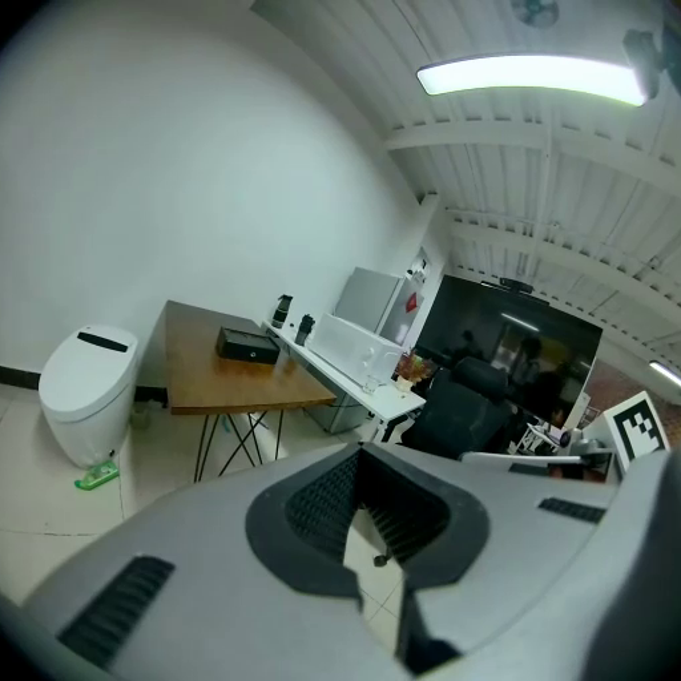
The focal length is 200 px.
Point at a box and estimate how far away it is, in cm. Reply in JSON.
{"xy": [248, 347], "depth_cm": 74.3}
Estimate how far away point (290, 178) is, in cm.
112.2
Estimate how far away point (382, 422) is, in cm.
82.5
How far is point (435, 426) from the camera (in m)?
1.133
